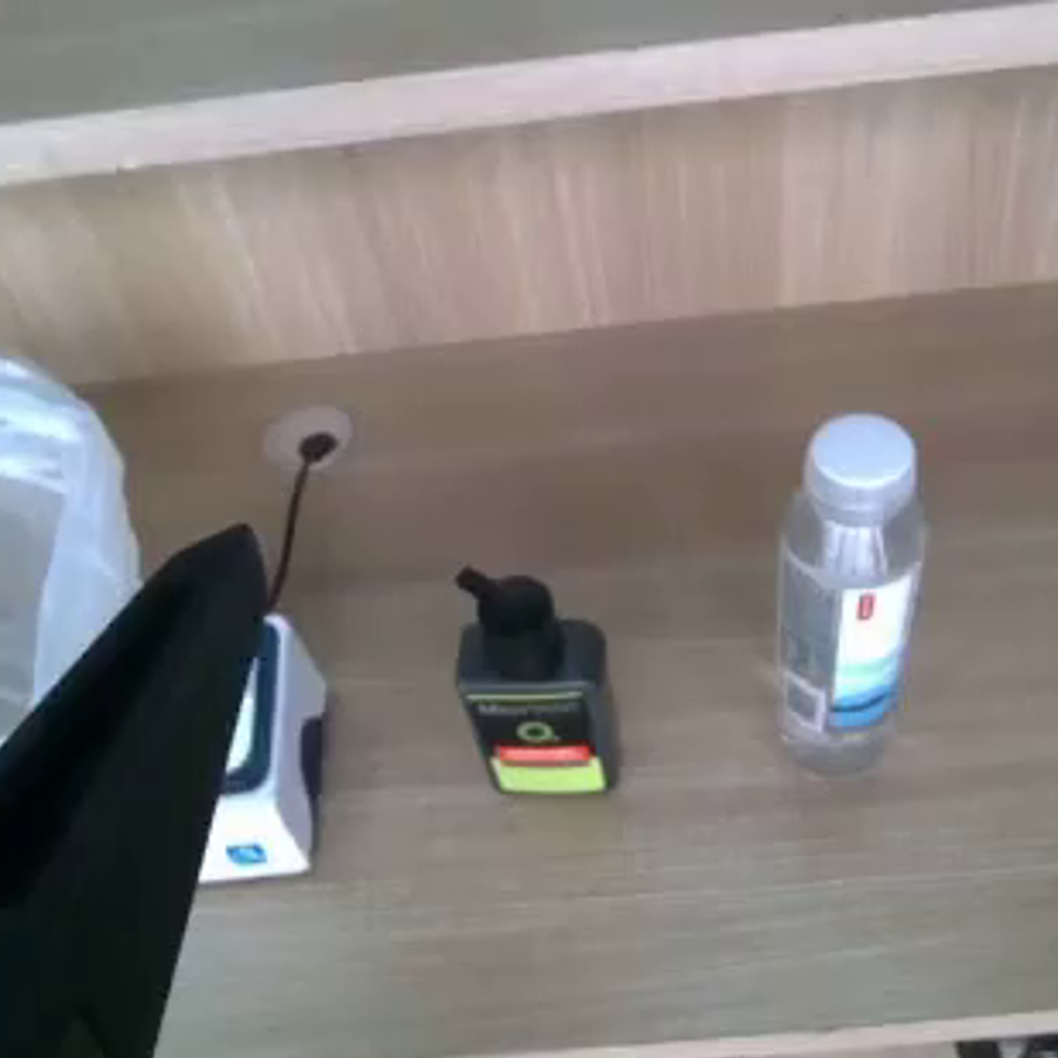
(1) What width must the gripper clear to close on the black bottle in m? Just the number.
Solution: 0.064
